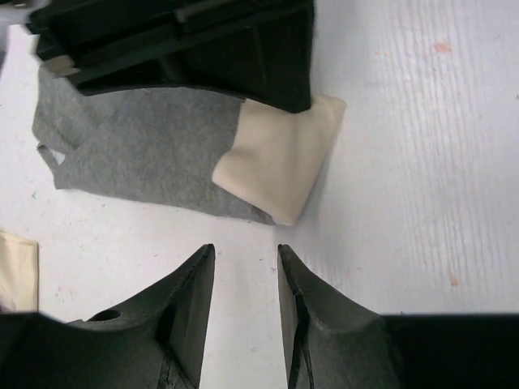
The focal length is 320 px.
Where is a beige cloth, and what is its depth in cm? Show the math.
Location: (269, 169)
Endpoints: (237, 129), (319, 166)
Size in the image = √((319 − 237)² + (166 − 129)²) = 90 px
Real size ≈ 5.7 cm
Depth = focal length × real size / size in the image = 320 × 5.7 / 90 = 20.3 cm
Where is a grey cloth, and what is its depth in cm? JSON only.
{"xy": [141, 145], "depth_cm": 22.6}
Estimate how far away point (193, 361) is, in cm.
9.3
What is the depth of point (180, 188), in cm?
22.2
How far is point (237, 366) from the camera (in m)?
0.23
